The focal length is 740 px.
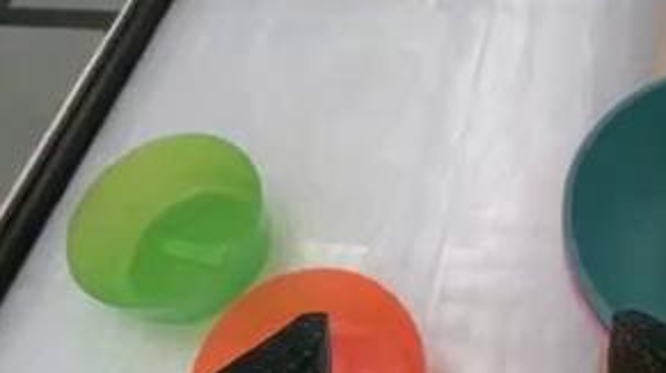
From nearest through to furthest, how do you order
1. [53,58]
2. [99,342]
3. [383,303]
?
[383,303] → [99,342] → [53,58]

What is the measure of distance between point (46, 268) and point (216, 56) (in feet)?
0.620

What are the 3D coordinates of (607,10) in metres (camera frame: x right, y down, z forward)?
(0.183, -0.117, 0.482)

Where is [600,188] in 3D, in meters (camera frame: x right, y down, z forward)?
(0.101, 0.001, 0.270)

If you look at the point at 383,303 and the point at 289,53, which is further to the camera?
the point at 289,53

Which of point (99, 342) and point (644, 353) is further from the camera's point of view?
point (99, 342)

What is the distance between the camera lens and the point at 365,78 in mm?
504

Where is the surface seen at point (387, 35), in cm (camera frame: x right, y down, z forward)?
(4.0, -10.5, 52.1)

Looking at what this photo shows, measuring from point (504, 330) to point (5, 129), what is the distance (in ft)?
4.762

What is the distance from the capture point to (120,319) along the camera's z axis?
44.5 centimetres

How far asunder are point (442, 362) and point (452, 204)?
9.6cm

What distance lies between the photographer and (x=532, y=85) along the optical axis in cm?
46.4

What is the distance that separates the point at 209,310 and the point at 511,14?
0.916 feet

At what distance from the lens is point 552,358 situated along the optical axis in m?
0.366

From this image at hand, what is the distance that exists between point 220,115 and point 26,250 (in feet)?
0.493

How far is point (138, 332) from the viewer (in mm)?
437

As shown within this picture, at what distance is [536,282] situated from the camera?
390mm

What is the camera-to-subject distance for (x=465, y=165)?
445mm

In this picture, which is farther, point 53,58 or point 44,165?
point 53,58

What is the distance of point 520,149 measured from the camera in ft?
1.445

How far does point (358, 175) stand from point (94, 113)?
195 millimetres

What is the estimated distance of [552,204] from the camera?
414mm

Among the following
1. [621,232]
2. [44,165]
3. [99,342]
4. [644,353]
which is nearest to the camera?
[644,353]
